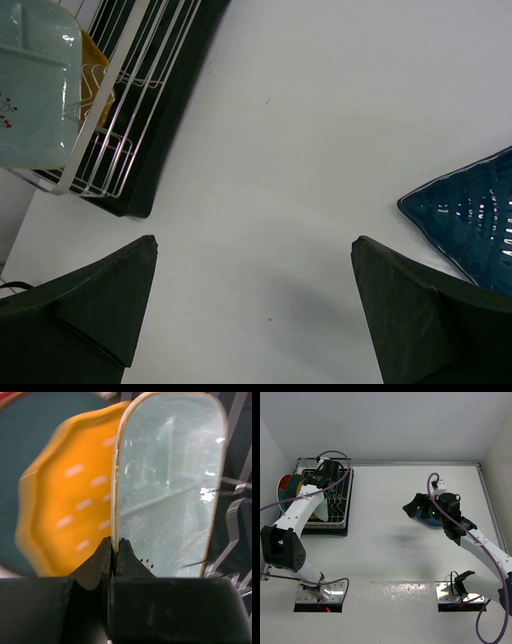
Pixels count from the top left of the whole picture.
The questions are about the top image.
depth gap point 381,234 vs the leaf-shaped plate at 477,226	50 millimetres
the table at 320,117 depth value	379 millimetres
point 199,213 distance from lens	433 millimetres
Distance (the table at 320,117, the leaf-shaped plate at 477,226)	195 millimetres
depth gap point 221,34 vs point 22,305	429 millimetres
measured distance point 22,305 to point 199,213	360 millimetres
